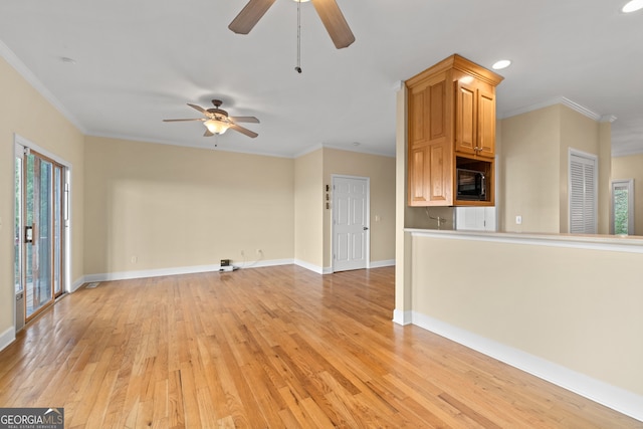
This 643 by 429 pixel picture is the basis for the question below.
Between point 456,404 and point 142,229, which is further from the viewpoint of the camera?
point 142,229

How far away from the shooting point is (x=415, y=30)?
2.25m

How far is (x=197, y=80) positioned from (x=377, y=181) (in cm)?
442

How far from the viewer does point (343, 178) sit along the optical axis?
6.10 metres

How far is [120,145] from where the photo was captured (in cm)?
518

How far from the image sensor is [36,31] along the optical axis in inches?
89.2

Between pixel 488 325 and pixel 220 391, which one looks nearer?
pixel 220 391

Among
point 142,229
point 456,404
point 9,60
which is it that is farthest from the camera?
point 142,229

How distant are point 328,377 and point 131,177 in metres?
5.25

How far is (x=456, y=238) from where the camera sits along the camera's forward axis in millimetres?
2775

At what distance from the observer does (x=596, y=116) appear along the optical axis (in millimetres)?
4035

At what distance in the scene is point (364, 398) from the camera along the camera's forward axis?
73.4 inches

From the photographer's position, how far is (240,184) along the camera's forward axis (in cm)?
626

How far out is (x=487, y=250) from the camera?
2525mm

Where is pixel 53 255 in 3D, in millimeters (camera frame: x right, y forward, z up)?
(-3826, 3920, -589)

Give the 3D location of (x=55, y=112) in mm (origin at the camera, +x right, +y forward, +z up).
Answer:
(-3580, 3695, 1380)

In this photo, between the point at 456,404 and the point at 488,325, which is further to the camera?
the point at 488,325

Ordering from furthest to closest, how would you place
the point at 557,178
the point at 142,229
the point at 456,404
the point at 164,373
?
the point at 142,229, the point at 557,178, the point at 164,373, the point at 456,404

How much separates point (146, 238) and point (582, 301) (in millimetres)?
6298

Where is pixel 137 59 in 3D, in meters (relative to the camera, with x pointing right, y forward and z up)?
(-1.79, 2.66, 1.50)

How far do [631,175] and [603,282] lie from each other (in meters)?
7.09

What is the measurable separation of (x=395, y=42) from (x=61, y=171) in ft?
16.2

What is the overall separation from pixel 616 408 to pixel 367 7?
10.4ft
